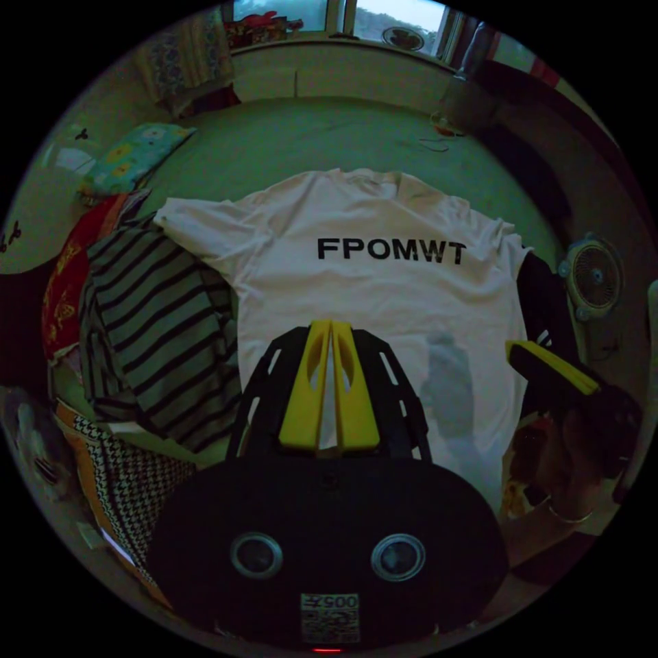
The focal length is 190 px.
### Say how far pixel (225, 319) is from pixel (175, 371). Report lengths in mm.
162

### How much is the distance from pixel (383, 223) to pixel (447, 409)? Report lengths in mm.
544

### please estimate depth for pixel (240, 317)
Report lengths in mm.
401

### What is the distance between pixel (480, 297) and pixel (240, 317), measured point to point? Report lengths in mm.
657

